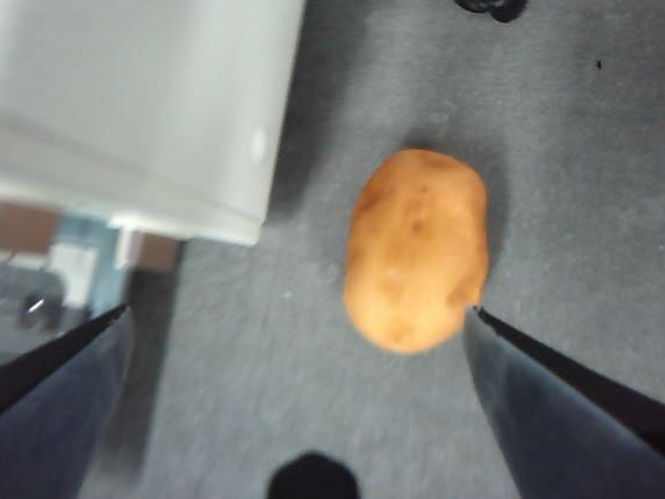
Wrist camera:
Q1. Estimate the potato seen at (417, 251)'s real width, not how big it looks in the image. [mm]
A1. 63 millimeters.

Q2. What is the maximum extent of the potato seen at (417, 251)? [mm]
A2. 91 millimeters.

